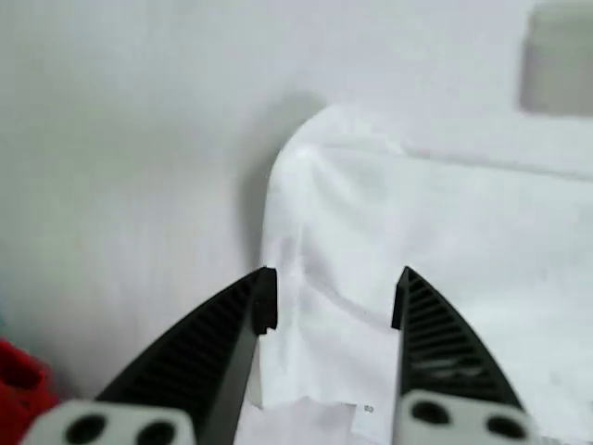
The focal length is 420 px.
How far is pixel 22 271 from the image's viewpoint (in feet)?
0.711

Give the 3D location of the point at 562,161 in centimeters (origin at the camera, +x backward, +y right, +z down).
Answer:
(-20.8, 13.2, -3.0)

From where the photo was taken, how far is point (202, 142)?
20.7cm

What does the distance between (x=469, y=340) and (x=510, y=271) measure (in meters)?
0.139

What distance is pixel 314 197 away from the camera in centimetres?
21.1

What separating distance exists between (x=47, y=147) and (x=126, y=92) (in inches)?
1.91

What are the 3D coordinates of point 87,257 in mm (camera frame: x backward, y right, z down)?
(-215, -107, 18)

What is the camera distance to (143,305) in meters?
0.218

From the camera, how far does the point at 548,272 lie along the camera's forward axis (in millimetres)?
215

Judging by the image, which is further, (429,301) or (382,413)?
(382,413)

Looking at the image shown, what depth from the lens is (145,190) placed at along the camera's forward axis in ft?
0.691

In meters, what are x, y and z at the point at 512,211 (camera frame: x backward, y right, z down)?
(-0.211, 0.109, -0.005)

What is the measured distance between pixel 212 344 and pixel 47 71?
6.97 inches

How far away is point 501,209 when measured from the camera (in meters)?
0.211

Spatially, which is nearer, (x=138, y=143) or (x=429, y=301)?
(x=429, y=301)

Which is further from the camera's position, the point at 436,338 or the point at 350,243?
the point at 350,243

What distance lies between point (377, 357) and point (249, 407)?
73mm

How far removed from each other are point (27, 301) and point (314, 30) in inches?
7.87

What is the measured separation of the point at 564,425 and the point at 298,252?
170 mm

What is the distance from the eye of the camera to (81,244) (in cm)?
21.4

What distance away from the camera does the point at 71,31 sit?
0.200m
